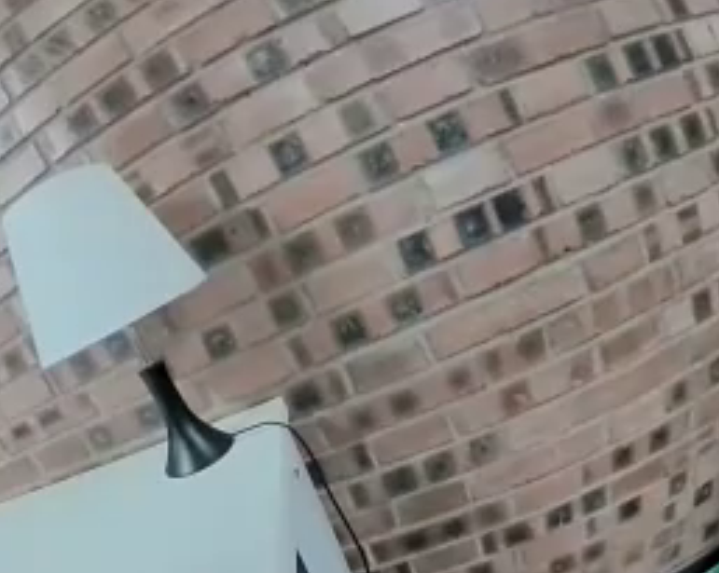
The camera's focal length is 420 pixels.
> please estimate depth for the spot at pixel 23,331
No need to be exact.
51cm
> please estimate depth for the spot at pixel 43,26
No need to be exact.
47cm
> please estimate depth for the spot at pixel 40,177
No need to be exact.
49cm
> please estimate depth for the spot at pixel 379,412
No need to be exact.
61cm
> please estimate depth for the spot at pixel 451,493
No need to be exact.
65cm
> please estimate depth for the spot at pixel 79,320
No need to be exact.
34cm
